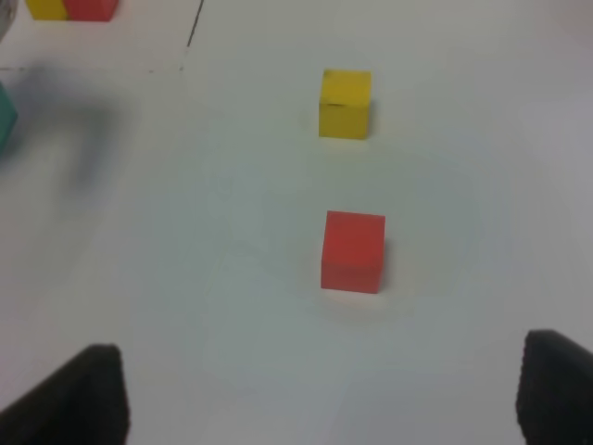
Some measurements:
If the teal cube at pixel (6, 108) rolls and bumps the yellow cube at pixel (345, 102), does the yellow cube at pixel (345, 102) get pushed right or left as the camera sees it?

right

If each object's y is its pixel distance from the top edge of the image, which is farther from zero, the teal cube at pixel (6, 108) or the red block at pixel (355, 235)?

the red block

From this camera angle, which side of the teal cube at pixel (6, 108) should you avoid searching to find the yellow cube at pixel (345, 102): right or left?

left

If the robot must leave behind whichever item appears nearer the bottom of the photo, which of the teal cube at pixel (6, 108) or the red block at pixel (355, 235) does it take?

the teal cube

